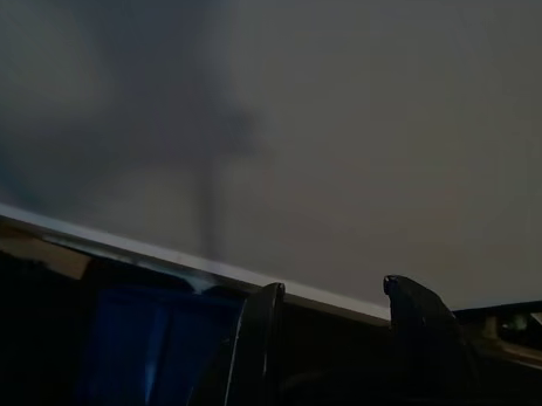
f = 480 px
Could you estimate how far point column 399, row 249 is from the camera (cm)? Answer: 45.2 centimetres from the camera.
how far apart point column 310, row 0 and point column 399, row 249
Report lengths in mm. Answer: It comes to 292 millimetres.
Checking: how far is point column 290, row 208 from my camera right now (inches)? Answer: It's 17.0 inches away.
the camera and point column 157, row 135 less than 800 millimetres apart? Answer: yes
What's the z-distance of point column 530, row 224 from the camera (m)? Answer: 0.346 metres.
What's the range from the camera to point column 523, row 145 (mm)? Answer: Estimated at 267 millimetres.
